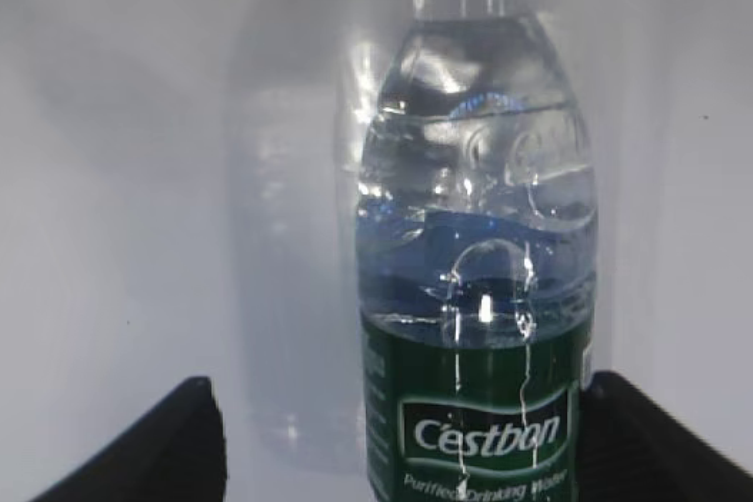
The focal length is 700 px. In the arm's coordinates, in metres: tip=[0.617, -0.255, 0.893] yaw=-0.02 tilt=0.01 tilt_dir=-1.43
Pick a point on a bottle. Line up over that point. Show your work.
Bottle: pixel (473, 359)
Spot straight below the gripper: (394, 286)
Error right in the image ≈ 0.017 m
Error up in the image ≈ -0.016 m
Image right, in the arm's axes = (cos(yaw), sin(yaw)) = (cos(-0.02), sin(-0.02)) = (1.000, -0.020)
Image up, in the arm's axes = (-sin(yaw), cos(yaw)) = (0.020, 1.000)
Move = error right * image right + error up * image up = 0.017 * (1.000, -0.020) + (-0.016) * (0.020, 1.000) = (0.017, -0.016) m
New position = tip + move = (0.617, -0.255) + (0.017, -0.016) = (0.634, -0.271) m
Length of the move = sqrt(0.017^2 + (-0.016)^2) = 0.023 m
Already lined up (within 0.02 m)? 0.023 >= 0.02, so no
